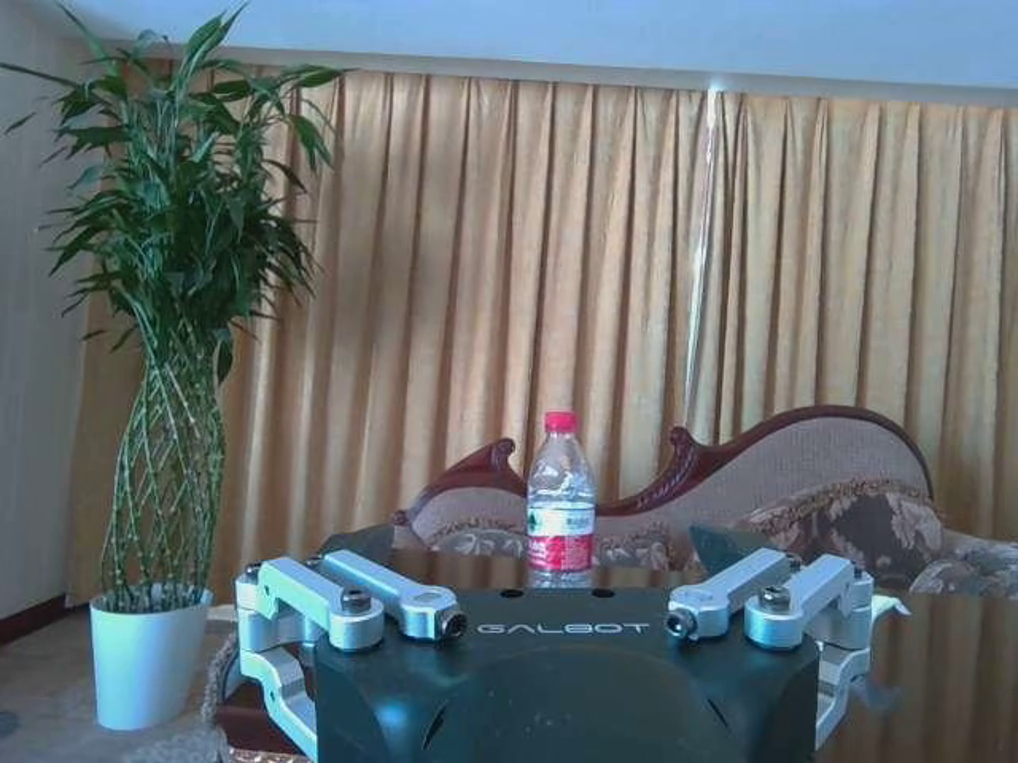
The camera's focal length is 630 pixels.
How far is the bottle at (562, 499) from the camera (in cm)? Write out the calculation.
True size: about 6.5 cm
Edges: (527, 499), (595, 499)
Apparent size = 595 - 527 = 68 px
Depth = focal length * true size / apparent size = 630 * 6.5 / 68 = 60.2 cm
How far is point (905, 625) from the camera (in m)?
0.66
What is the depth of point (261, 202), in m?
2.02
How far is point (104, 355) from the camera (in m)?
2.56
